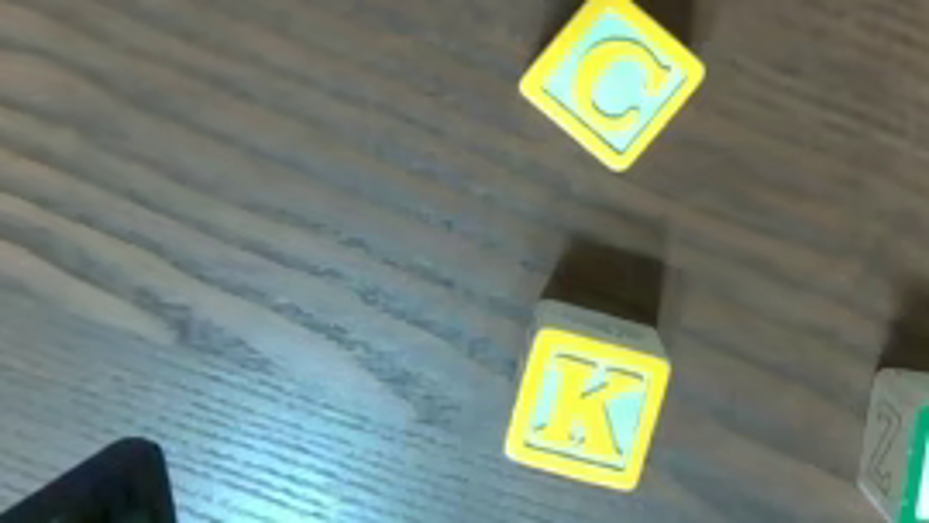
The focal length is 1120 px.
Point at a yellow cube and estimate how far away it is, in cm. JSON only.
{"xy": [614, 77], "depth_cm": 24.0}
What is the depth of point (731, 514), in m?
0.274
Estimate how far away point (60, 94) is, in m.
0.264
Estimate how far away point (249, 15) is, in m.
0.266
